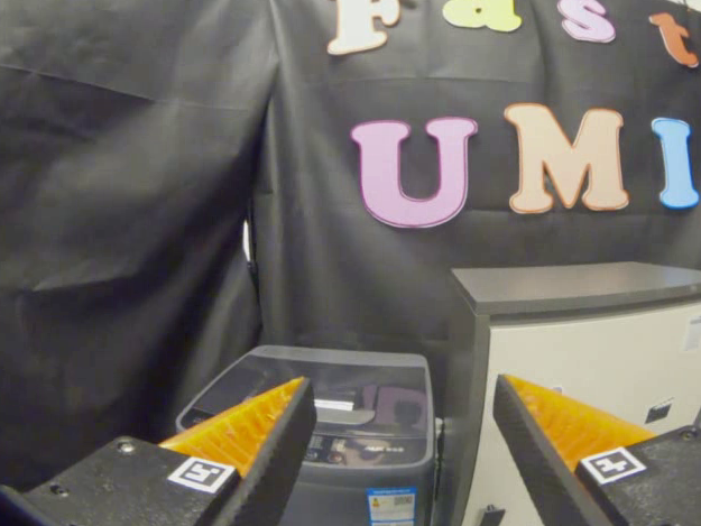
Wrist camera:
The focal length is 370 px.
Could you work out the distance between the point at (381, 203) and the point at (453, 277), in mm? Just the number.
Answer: 378
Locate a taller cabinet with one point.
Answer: (602, 374)
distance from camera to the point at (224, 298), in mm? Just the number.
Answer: 810
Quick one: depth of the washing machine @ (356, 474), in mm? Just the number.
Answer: 372
